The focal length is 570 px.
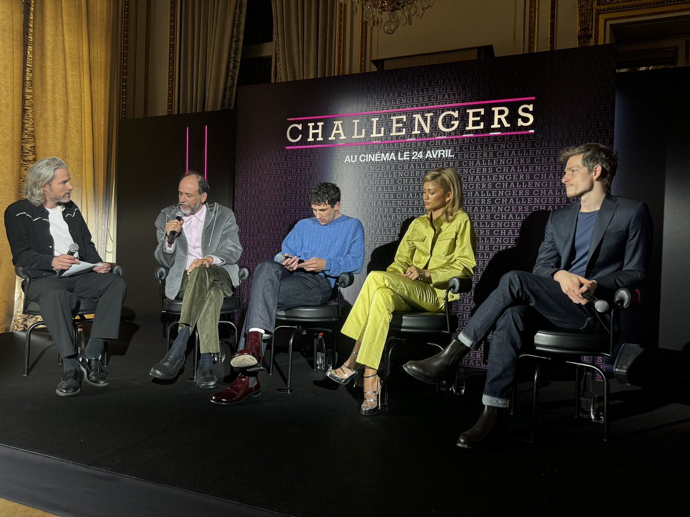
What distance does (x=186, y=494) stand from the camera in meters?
1.88

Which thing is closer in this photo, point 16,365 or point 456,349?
point 456,349

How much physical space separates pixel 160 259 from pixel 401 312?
158 centimetres

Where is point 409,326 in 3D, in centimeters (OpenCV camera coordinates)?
(33, 35, 289)

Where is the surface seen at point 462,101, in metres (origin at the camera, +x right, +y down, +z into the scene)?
(0.80, -1.07, 3.86)

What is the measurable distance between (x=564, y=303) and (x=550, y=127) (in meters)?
1.59

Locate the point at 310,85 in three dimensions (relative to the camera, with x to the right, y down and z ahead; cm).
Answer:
(-27, -134, 440)

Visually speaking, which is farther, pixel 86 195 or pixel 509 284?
pixel 86 195

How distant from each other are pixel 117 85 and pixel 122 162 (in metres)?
0.99

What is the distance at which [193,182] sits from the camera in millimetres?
3652

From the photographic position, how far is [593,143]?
8.82 ft

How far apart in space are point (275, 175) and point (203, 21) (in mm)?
2716

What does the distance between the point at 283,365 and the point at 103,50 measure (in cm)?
396

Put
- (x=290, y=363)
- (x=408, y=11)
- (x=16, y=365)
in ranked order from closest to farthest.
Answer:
(x=290, y=363), (x=16, y=365), (x=408, y=11)

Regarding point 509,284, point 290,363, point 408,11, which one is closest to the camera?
point 509,284

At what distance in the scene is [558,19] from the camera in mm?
5098

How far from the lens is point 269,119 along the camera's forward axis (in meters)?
4.54

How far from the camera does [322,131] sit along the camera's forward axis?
4340mm

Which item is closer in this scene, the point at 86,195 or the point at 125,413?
the point at 125,413

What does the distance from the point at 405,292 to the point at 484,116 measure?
1.56 meters

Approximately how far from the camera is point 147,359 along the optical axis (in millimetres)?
3924

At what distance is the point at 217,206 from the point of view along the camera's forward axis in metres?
3.69

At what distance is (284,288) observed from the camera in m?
3.25
